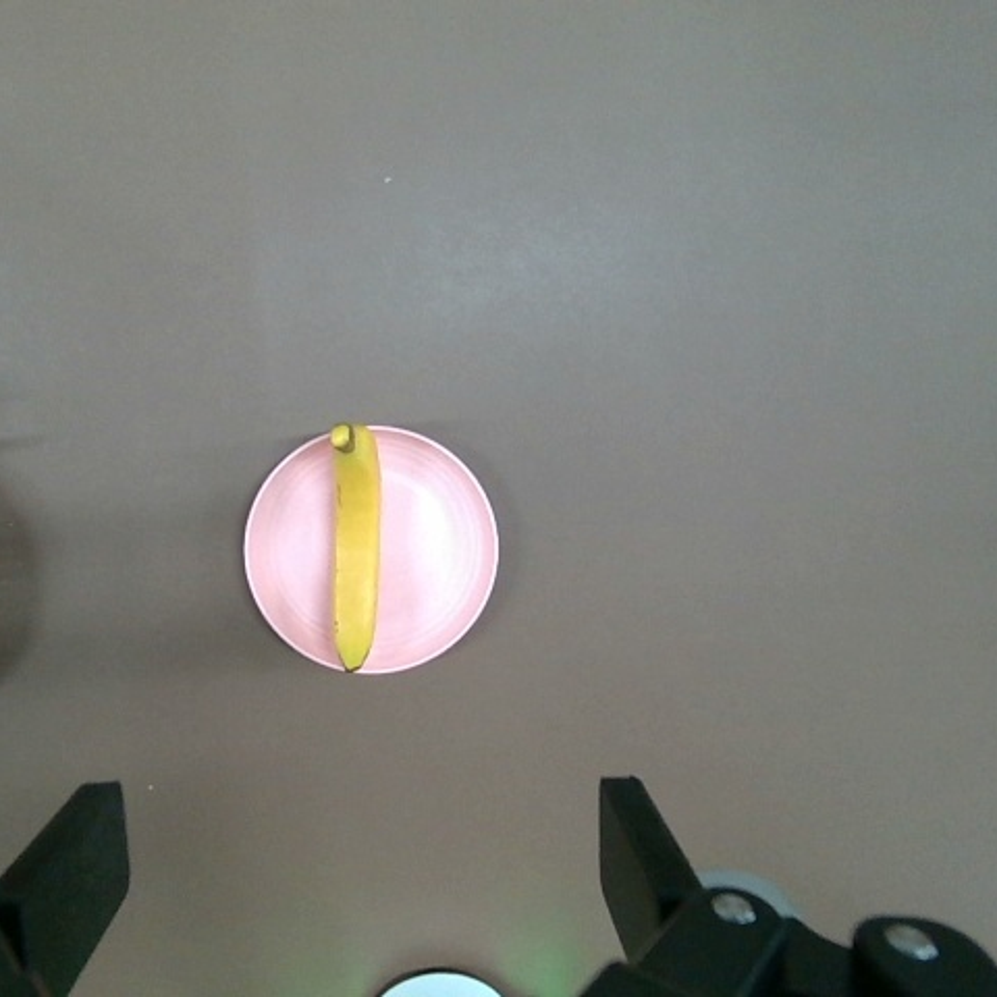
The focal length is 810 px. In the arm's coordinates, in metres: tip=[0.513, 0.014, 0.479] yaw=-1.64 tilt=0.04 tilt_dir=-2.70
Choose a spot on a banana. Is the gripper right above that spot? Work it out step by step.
Banana: pixel (354, 441)
Going straight down, the gripper lands at: (383, 485)
Gap right in the picture: about -0.020 m
Gap up in the picture: about 0.039 m
Picture right, in the arm's axes = (cos(yaw), sin(yaw)) = (cos(-1.64), sin(-1.64)) = (-0.069, -0.998)
Picture up, in the arm's axes = (-sin(yaw), cos(yaw)) = (0.998, -0.069)
Move = gap right * picture right + gap up * picture up = -0.020 * (-0.069, -0.998) + 0.039 * (0.998, -0.069) = (0.040, 0.017) m
Target = tip + move = (0.513, 0.014) + (0.040, 0.017) = (0.553, 0.031) m
Distance to move = sqrt(0.040^2 + 0.017^2) = 0.043 m
Lined up (within 0.02 m)? 0.043 >= 0.02, so no
